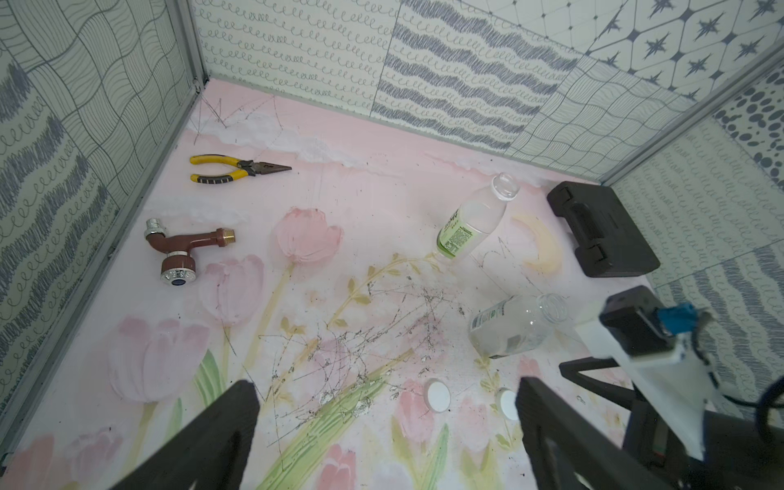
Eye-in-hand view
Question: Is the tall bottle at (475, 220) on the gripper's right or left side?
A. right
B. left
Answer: A

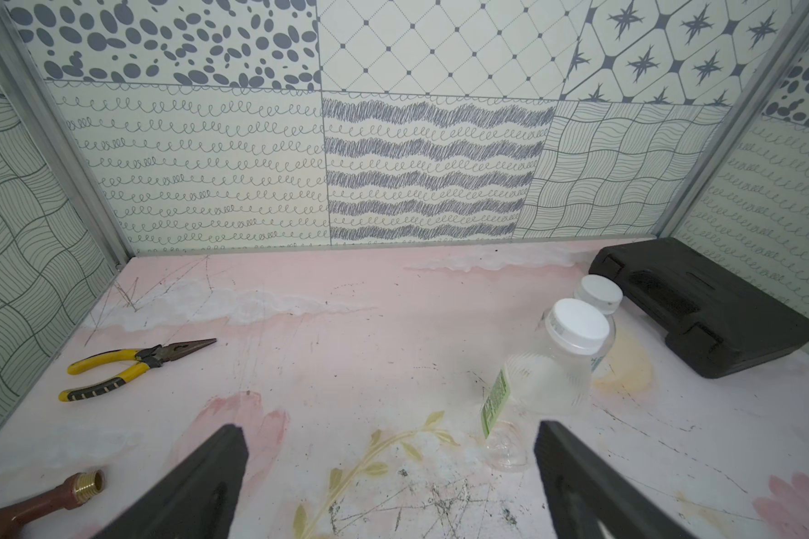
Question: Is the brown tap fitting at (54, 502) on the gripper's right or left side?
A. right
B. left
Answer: B

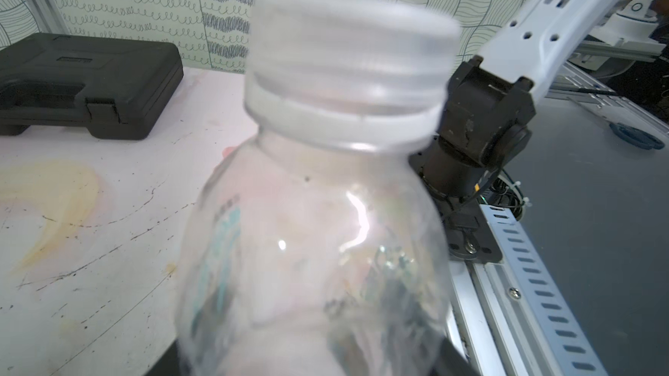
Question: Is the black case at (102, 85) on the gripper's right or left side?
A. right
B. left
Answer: B

